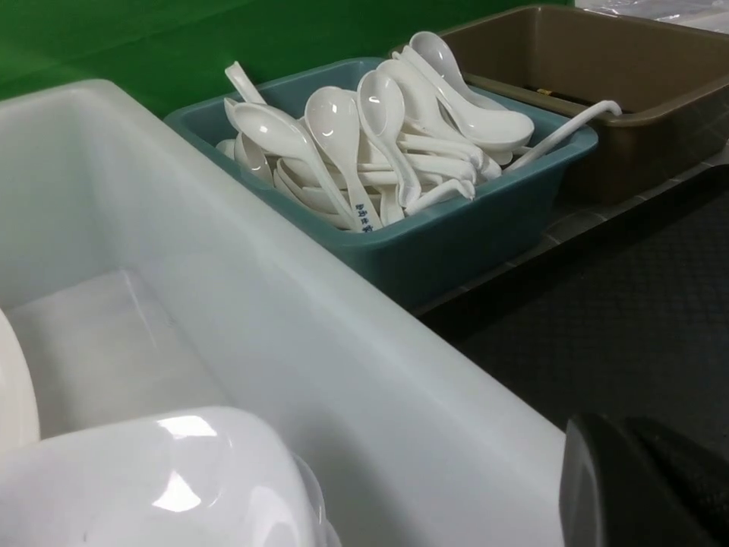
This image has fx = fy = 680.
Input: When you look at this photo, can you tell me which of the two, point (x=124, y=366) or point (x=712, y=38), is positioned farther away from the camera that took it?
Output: point (x=712, y=38)
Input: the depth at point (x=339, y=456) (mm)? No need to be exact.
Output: ~292 millimetres
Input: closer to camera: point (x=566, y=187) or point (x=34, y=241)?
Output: point (x=34, y=241)
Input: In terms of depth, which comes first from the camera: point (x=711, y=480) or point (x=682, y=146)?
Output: point (x=711, y=480)
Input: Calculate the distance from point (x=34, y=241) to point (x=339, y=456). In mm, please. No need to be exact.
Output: ~342 millimetres
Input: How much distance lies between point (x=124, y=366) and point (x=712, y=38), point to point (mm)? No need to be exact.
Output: ~579 millimetres
